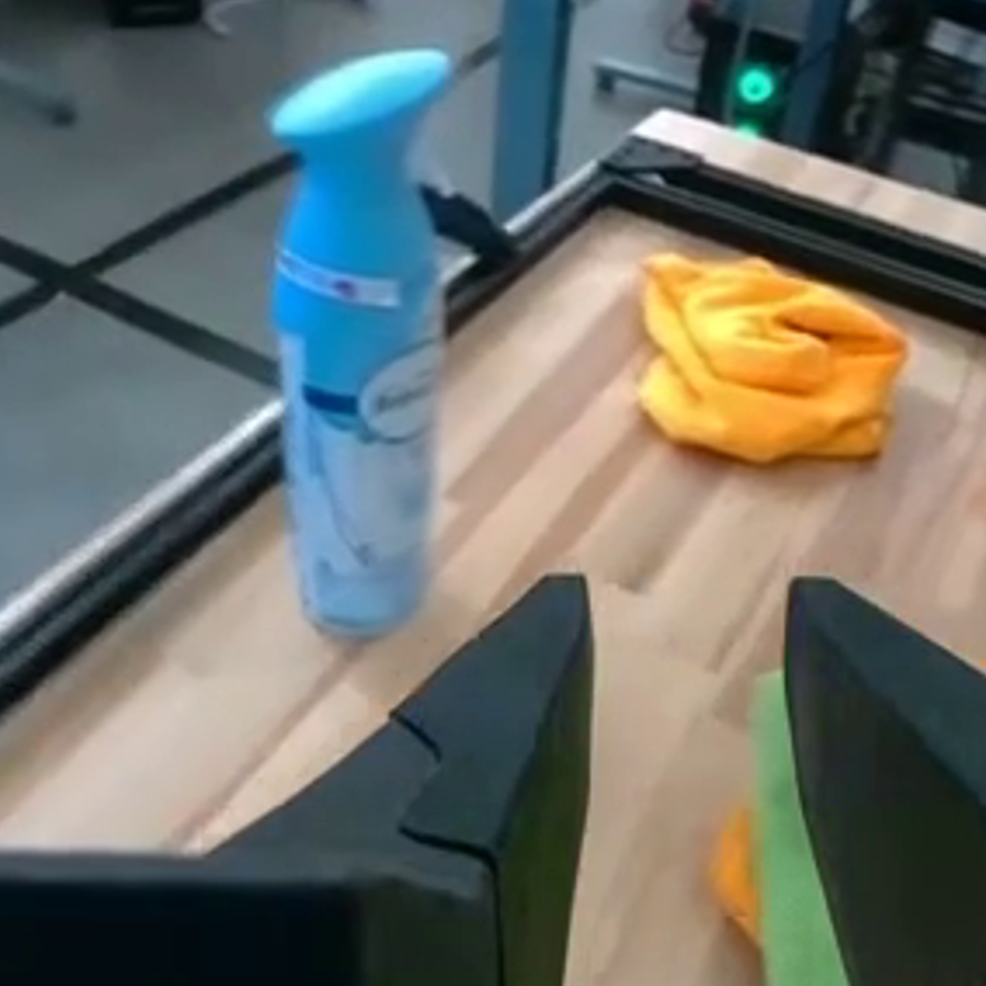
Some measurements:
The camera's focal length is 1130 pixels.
the white-and-blue bottle est. width	56 mm
